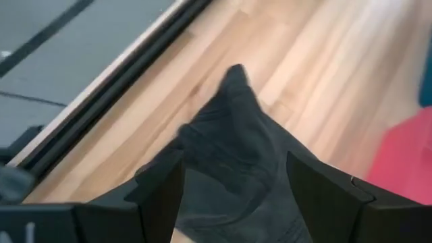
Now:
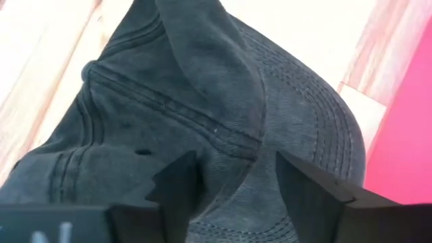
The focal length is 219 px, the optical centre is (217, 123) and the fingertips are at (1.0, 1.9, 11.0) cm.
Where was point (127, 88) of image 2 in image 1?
[201, 141]
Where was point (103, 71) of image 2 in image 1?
[190, 130]
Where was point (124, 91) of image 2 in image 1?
[199, 143]
